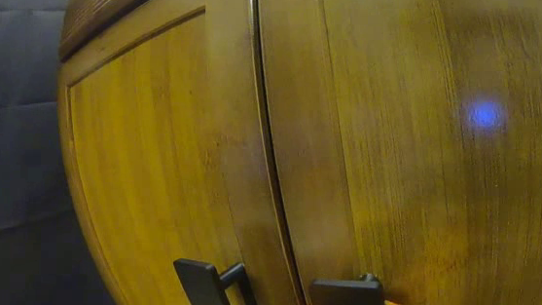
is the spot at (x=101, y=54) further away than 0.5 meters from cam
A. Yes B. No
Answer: B.
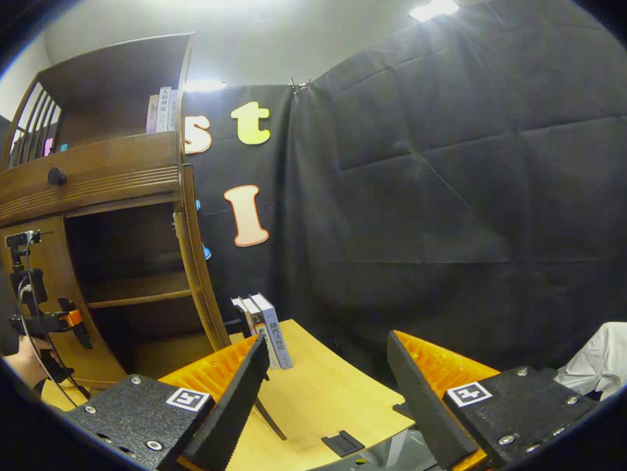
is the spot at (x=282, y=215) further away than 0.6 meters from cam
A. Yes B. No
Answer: A.
